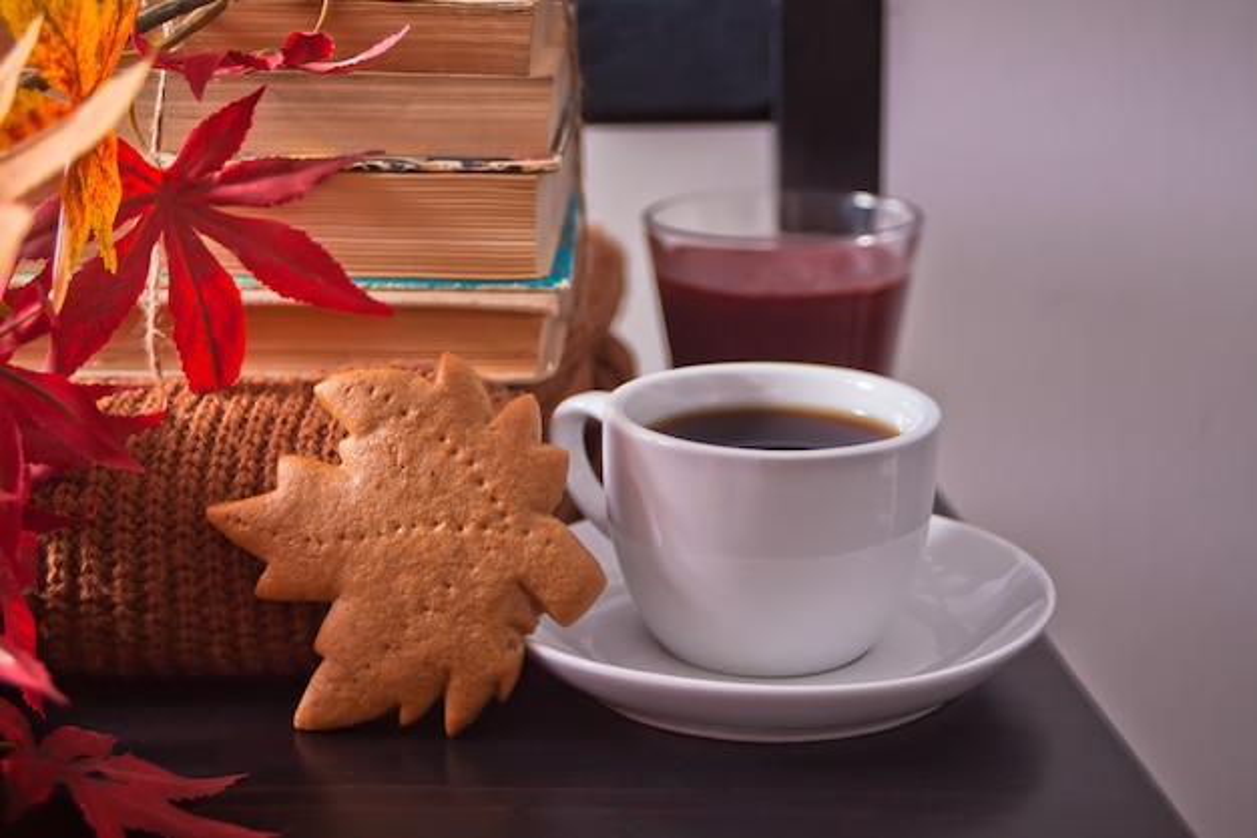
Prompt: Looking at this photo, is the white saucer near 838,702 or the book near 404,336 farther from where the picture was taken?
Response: The book, by depth.

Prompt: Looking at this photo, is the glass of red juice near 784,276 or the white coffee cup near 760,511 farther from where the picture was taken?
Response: The glass of red juice, by depth.

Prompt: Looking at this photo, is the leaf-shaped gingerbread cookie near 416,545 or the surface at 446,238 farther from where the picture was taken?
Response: The surface at 446,238, by depth.

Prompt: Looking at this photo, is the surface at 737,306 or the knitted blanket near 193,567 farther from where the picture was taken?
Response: The surface at 737,306, by depth.

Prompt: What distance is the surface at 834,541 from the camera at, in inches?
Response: 23.3 inches.

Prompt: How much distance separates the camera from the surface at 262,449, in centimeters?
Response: Its depth is about 61.3 centimeters.

